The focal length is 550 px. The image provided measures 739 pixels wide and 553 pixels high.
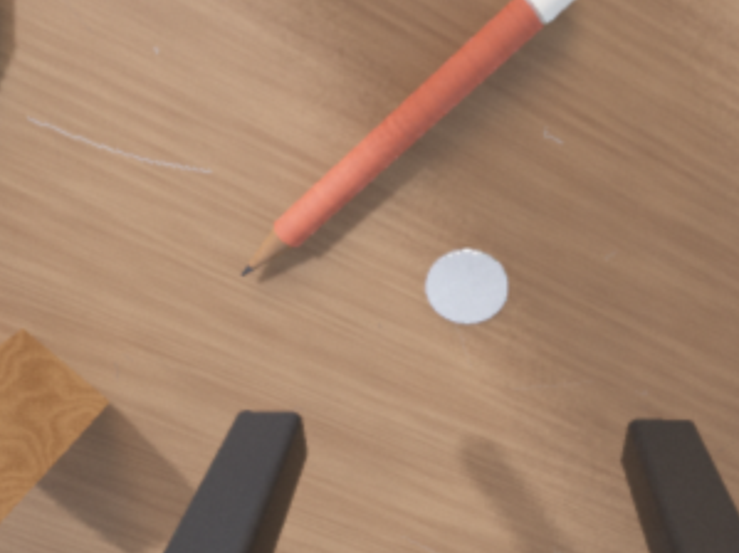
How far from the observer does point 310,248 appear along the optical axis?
174mm

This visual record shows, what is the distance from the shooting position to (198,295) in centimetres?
18.9

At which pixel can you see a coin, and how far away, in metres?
[465,285], 0.168 metres

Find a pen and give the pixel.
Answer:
(426, 107)

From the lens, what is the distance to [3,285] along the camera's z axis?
0.200 m

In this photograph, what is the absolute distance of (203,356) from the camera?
0.657ft

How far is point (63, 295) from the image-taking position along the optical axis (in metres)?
0.198

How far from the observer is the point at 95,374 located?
8.33 inches
